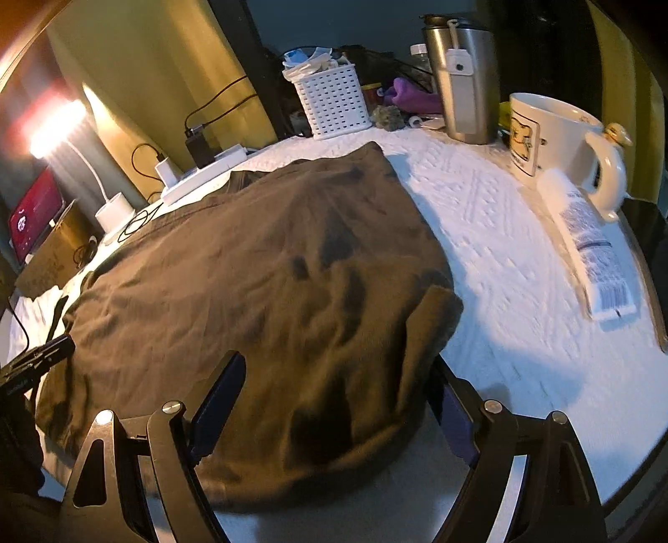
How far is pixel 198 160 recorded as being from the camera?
0.40m

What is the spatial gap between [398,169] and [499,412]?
0.24 metres

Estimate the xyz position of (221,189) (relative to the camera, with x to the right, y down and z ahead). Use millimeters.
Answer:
(-153, -136, 318)

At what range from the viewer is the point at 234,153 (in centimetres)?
41.3

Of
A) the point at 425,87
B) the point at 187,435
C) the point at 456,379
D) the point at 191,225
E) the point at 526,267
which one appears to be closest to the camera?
the point at 187,435

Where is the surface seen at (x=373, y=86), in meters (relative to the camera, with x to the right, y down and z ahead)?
(0.077, -0.369, 0.366)

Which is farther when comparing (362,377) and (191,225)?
(191,225)

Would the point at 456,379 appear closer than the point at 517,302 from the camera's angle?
Yes

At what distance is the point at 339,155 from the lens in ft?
1.01

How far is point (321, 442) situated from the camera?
102 millimetres

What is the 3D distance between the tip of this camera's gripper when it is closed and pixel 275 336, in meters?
0.04

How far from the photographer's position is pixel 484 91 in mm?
180

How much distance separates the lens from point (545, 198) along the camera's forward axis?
14.0cm

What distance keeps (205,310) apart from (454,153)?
0.29m

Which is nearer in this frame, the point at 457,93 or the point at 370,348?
the point at 370,348

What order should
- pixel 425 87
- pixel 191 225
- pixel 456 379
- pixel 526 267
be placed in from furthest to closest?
pixel 425 87 → pixel 191 225 → pixel 526 267 → pixel 456 379

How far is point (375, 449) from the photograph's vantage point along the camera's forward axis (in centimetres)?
9.3

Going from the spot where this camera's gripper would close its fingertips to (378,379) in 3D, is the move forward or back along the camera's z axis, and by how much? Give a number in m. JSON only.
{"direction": "back", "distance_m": 0.021}

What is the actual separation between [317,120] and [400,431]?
0.41 metres

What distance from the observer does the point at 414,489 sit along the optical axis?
81 millimetres

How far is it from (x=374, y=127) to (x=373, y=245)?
297 millimetres

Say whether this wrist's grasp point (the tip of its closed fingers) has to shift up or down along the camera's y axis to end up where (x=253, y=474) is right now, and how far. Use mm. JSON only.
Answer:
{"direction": "down", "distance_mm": 56}

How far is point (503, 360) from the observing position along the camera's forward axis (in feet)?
0.34

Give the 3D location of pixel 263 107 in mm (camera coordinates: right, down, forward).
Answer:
(-127, -331, 382)

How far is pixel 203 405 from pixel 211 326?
0.322 feet

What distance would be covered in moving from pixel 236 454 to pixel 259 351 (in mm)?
60

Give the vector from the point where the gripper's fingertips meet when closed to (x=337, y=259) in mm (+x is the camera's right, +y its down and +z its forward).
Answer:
(2, -54, 35)
